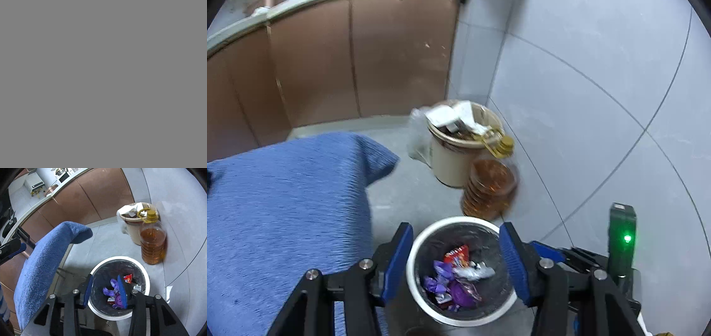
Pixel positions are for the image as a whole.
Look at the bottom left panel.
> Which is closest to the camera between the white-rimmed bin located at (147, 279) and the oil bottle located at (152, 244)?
The white-rimmed bin.
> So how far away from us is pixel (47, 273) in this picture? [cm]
19.9 cm.
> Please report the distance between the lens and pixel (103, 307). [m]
0.279 m.
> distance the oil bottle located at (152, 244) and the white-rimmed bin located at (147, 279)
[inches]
8.2 in.
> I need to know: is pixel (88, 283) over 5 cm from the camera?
Yes.
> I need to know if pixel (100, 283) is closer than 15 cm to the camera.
No.
